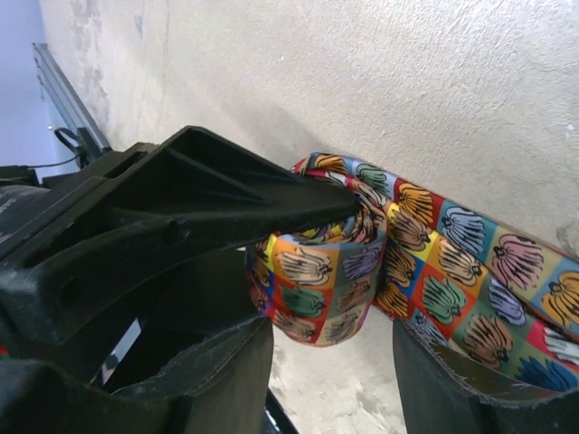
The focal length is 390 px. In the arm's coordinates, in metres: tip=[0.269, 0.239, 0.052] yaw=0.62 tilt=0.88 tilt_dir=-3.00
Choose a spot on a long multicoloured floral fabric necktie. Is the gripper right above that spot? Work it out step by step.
Long multicoloured floral fabric necktie: pixel (418, 258)
Going straight down, the gripper lands at: (397, 281)
Gap right in the image: about 0.009 m
Gap up in the image: about 0.014 m
Image right, in the arm's axes = (cos(yaw), sin(yaw)) = (cos(0.62), sin(0.62)) = (0.814, 0.581)
Image up, in the arm's axes = (-sin(yaw), cos(yaw)) = (-0.581, 0.814)
Move = gap right * image right + gap up * image up = 0.009 * (0.814, 0.581) + 0.014 * (-0.581, 0.814) = (-0.001, 0.017) m
Goal = tip + move = (0.269, 0.239) + (-0.001, 0.017) = (0.268, 0.256) m
Length of the move = sqrt((-0.001)^2 + 0.017^2) = 0.017 m
Lined up (within 0.02 m)? 0.017 < 0.02, so yes
